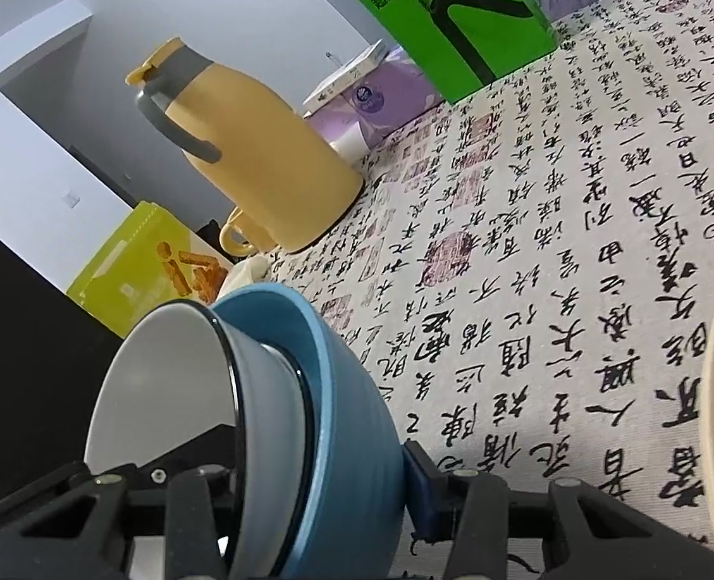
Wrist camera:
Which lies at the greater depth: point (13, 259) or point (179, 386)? point (13, 259)
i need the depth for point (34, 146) 90.9 inches
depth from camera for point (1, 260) 16.7 inches
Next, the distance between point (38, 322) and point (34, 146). 104.4 inches
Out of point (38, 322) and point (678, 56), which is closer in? point (678, 56)
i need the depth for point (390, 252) 16.2 inches
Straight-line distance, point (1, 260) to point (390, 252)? 17.0 inches
